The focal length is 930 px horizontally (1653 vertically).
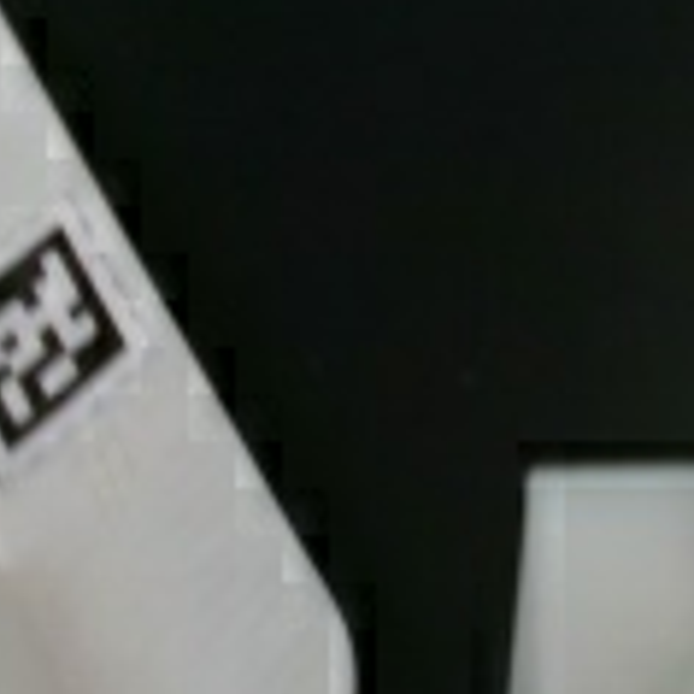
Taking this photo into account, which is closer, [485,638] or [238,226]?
[485,638]

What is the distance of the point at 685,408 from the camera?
159 millimetres

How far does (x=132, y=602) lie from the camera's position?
0.14 metres

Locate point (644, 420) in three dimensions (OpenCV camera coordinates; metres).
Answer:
(0.052, 0.007, 0.159)

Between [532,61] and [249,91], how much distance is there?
0.06 m

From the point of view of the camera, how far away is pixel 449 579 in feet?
0.50

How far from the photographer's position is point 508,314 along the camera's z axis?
0.17 m

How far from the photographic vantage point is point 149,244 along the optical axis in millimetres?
180

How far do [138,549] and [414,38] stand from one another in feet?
0.28

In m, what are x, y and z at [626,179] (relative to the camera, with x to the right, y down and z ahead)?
(0.054, -0.019, 0.176)

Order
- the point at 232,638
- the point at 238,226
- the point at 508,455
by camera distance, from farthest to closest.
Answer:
the point at 238,226, the point at 508,455, the point at 232,638

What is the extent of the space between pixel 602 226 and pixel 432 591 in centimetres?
5.4

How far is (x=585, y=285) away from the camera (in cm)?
16.9

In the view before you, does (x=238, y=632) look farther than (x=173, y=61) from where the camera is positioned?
No

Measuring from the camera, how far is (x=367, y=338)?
0.555 ft

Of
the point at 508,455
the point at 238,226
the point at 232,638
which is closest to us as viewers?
the point at 232,638

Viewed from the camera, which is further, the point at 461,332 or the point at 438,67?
the point at 438,67

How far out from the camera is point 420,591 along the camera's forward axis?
0.15 m

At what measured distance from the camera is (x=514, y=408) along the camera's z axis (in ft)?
0.53

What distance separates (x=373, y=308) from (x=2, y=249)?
61 millimetres

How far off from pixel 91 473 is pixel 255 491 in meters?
0.02

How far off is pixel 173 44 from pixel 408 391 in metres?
0.07

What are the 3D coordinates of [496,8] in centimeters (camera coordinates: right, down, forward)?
(3.1, -4.0, 19.2)
